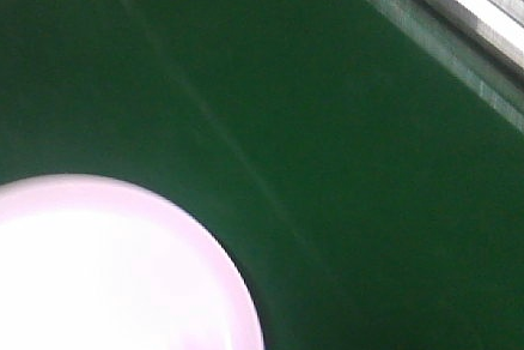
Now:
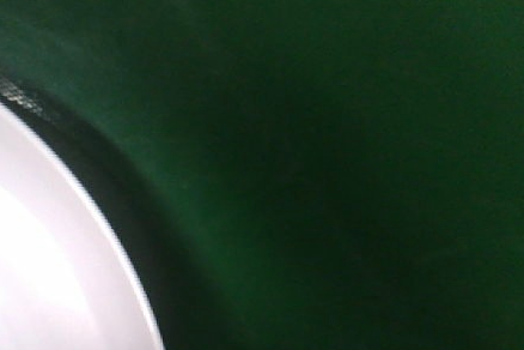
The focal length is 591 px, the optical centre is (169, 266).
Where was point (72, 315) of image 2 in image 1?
[203, 320]
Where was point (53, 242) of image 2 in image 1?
[196, 285]
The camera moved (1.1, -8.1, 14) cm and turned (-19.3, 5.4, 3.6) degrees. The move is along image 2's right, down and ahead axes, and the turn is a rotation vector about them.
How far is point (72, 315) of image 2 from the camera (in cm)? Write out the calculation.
In image 1: (203, 320)
Lens distortion: small
Corrected for the turn = (203, 320) rotated by (19.3, -5.4, -3.6) degrees = (144, 117)
Disparity in y = 117 - 315 = -198 px
Pixels from centre = 117 - 266 = -149 px
Depth = (focal length * move down - pixels from centre * move ahead) / disparity = (591 * (-8.1) - (-149) * 14) / (-198) = (-4787.1 - (-2086)) / (-198) = -2701.1 / (-198) = 13.6 cm
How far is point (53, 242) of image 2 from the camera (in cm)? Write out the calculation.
In image 1: (196, 285)
Lens distortion: small
Corrected for the turn = (196, 285) rotated by (19.3, -5.4, -3.6) degrees = (134, 80)
Disparity in y = 80 - 242 = -162 px
Pixels from centre = 80 - 266 = -186 px
Depth = (focal length * move down - pixels from centre * move ahead) / disparity = (591 * (-8.1) - (-186) * 14) / (-162) = (-4787.1 - (-2604)) / (-162) = -2183.1 / (-162) = 13.5 cm
